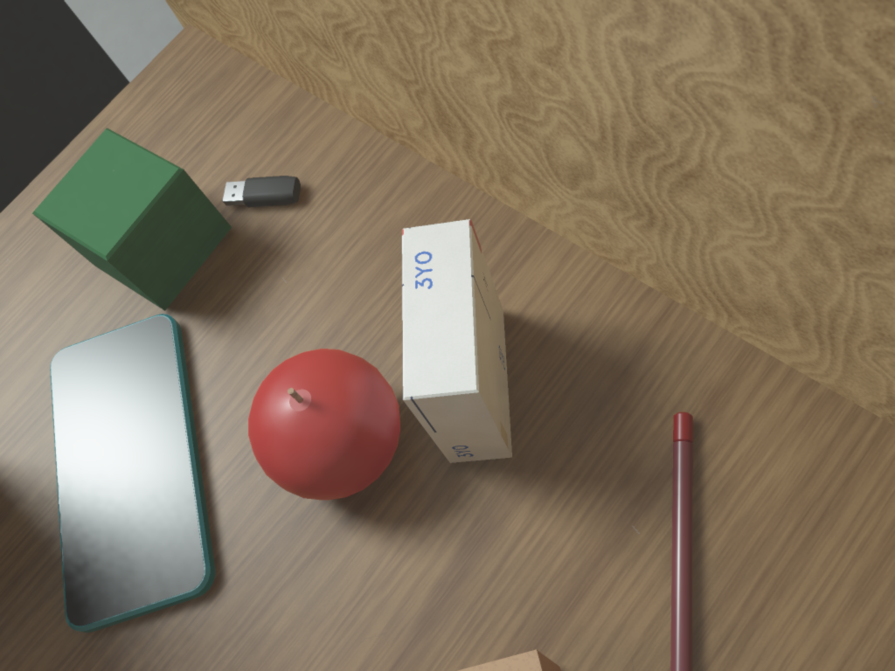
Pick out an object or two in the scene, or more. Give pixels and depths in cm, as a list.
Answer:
- block [135, 217]: 39.8 cm
- box [454, 342]: 30.9 cm

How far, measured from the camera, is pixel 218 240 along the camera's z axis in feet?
1.47

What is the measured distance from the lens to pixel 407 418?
389 millimetres

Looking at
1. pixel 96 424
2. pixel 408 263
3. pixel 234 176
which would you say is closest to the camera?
pixel 408 263

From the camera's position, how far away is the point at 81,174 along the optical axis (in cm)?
41.6

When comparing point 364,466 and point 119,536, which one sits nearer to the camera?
point 364,466

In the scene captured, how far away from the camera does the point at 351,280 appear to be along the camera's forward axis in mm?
425

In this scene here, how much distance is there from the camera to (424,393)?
30.4 centimetres

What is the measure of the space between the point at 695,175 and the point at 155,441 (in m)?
0.26

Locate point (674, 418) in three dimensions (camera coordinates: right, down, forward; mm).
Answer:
(93, 34, 358)

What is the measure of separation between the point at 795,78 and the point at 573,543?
0.656 ft

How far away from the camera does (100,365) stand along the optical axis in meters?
0.43

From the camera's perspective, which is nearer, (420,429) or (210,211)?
(420,429)

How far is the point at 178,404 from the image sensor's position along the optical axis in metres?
0.41

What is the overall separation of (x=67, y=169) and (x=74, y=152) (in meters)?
0.01

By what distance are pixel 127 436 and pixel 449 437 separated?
163 mm

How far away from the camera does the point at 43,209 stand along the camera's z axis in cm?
41.2

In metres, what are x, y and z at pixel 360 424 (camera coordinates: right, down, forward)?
(-0.034, 0.034, 0.339)
